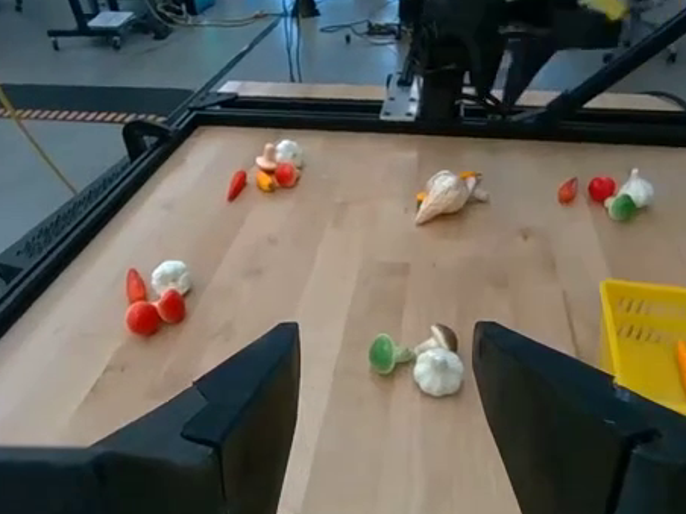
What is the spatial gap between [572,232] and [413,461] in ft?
1.036

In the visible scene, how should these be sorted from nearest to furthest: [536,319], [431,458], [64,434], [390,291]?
[431,458] → [64,434] → [536,319] → [390,291]

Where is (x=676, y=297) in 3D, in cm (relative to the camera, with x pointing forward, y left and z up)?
(36.4, -24.9, -3.1)

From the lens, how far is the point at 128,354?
1.355 ft

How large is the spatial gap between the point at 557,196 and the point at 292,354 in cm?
55.3

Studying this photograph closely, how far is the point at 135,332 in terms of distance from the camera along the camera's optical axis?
418 mm

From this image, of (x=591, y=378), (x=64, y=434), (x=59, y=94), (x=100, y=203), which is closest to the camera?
(x=591, y=378)

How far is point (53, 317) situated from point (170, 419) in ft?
1.515

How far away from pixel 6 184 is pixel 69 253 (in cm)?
250.1

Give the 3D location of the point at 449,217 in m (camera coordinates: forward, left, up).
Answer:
(0.548, -0.119, 0.044)

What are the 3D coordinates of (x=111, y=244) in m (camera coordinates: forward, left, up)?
(0.536, 0.253, 0.013)

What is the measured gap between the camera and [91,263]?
51.3 cm

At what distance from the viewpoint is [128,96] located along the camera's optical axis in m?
3.401

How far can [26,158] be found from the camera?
2.744 meters

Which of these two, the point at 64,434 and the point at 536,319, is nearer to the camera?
the point at 64,434

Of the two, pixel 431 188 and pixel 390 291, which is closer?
pixel 390 291

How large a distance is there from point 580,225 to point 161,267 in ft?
1.416

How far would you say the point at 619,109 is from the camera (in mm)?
704

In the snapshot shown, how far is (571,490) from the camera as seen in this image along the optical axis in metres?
0.070

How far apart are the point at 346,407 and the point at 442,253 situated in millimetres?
202

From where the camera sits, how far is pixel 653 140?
65.5 cm

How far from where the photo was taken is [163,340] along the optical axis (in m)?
0.424
